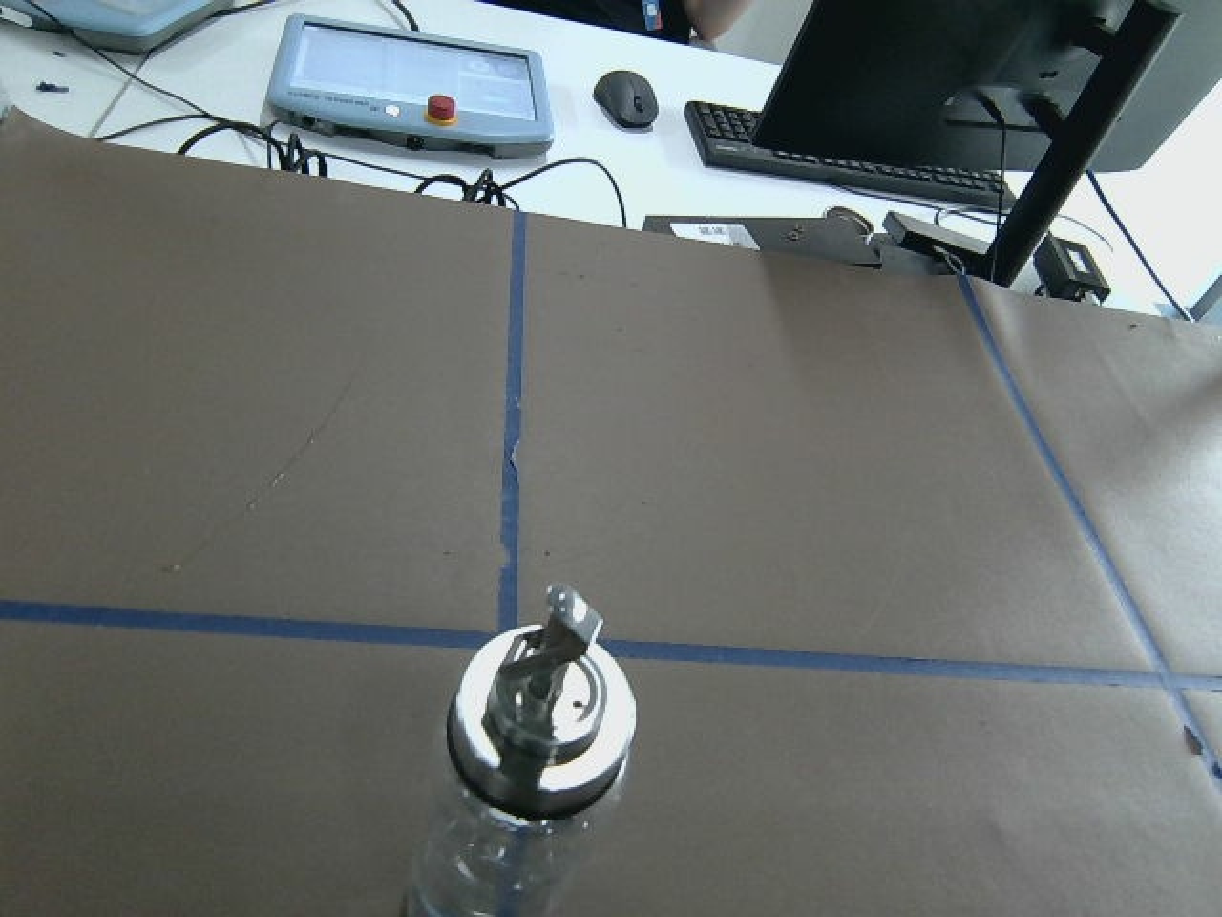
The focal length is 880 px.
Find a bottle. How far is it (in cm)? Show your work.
Location: (541, 725)
Edges: (448, 741), (621, 781)
Size in the image = sqrt((621 - 448)^2 + (781 - 741)^2) = 178 px
Real size ≈ 5.1 cm
Depth = focal length * real size / size in the image = 880 * 5.1 / 178 = 25.2 cm
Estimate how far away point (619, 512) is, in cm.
52.2
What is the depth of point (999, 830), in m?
0.440
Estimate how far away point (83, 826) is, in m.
0.346
